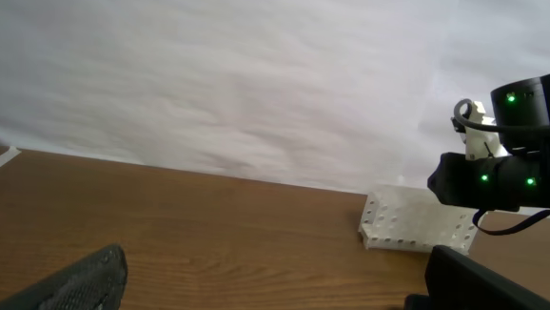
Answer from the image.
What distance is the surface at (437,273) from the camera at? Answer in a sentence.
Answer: Along the camera's viewing axis, the surface at (437,273) is 9.1 centimeters out.
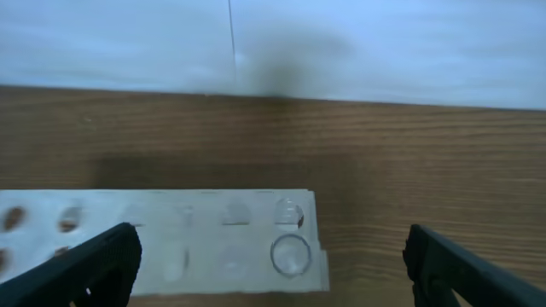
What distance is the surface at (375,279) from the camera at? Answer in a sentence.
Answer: Along the camera's viewing axis, the surface at (375,279) is 23.0 centimeters out.
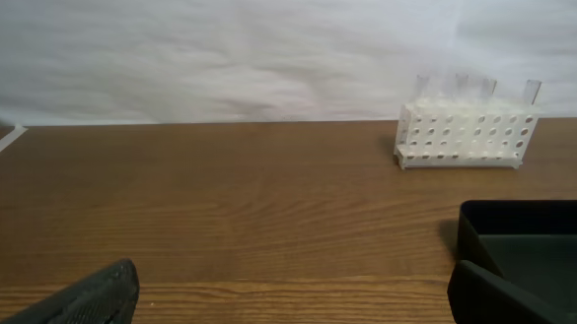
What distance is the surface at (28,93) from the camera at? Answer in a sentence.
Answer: Along the camera's viewing axis, the surface at (28,93) is 60.9 centimeters out.
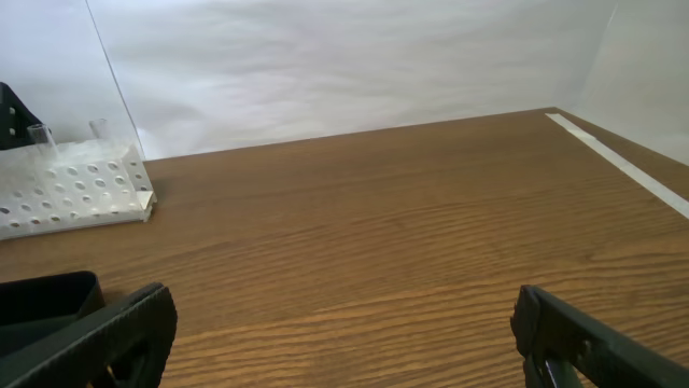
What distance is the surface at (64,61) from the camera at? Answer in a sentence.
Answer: Along the camera's viewing axis, the surface at (64,61) is 49.3 centimeters out.
